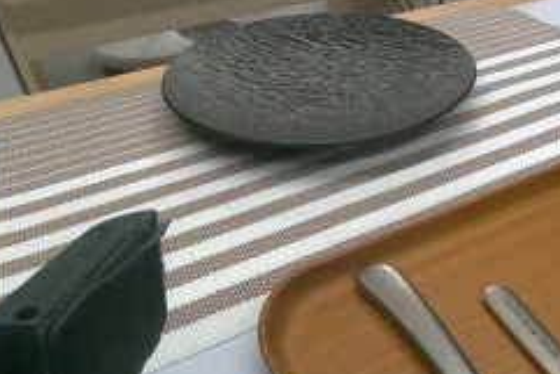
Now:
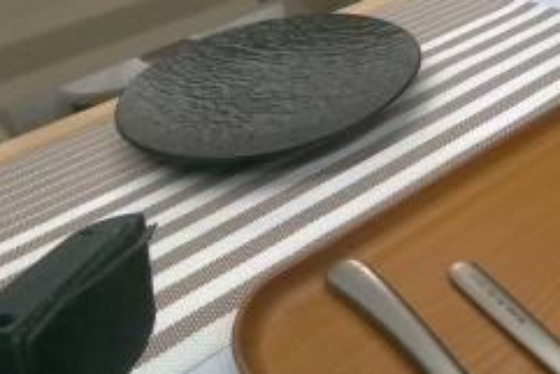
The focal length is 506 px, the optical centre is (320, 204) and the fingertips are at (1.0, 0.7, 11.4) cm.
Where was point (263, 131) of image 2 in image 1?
[308, 123]
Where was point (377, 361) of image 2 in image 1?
[402, 370]
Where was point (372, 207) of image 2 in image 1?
[411, 216]
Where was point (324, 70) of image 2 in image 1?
[374, 72]
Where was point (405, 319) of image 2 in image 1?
[434, 333]
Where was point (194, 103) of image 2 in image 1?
[240, 83]
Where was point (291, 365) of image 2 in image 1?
[314, 360]
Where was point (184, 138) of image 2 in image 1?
[228, 116]
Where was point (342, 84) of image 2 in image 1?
[392, 89]
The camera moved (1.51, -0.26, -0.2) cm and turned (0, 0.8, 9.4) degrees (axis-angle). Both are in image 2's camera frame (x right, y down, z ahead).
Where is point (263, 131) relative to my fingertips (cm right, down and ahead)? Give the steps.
Match in image 1: (308, 123)
Lens distortion: small
Corrected for the turn = (308, 123) rotated by (0, -0.8, -9.4) degrees = (288, 127)
Parallax in x = 288 - 263 = 25 px
Pixels from centre = 288 - 320 = -32 px
Depth = (focal length · move right - pixels from centre · move ahead) / parallax = (506 · 1.51 - (-32) · (-0.2)) / 25 = (764.06 - 6.4) / 25 = 757.66 / 25 = 30.3 cm
Right of the camera = (x - centre x) · depth / focal length = (263 - 320) · 30.3 / 506 = -3.4 cm
Down from the camera = (y - centre y) · depth / focal length = (131 - 204) · 30.3 / 506 = -4.4 cm
Offset = (right, down, depth) - fingertips = (-3.4, -4.4, 30.3) - (1.0, 0.7, 11.4) = (-4.4, -5.1, 18.9) cm
Would closing now pinch that exact spot? no
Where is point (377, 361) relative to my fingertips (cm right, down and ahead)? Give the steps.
Match in image 1: (402, 370)
Lens distortion: small
Corrected for the turn = (402, 370) rotated by (0, -0.8, -9.4) degrees = (421, 355)
Parallax in x = 421 - 377 = 44 px
Pixels from centre = 421 - 320 = 101 px
Depth = (focal length · move right - pixels from centre · move ahead) / parallax = (506 · 1.51 - 101 · (-0.2)) / 44 = (764.06 - (-20.2)) / 44 = 784.26 / 44 = 17.8 cm
Right of the camera = (x - centre x) · depth / focal length = (377 - 320) · 17.8 / 506 = 2.0 cm
Down from the camera = (y - centre y) · depth / focal length = (361 - 204) · 17.8 / 506 = 5.5 cm
Offset = (right, down, depth) - fingertips = (2.0, 5.5, 17.8) - (1.0, 0.7, 11.4) = (1.0, 4.8, 6.4) cm
Would closing now pinch that exact spot? no
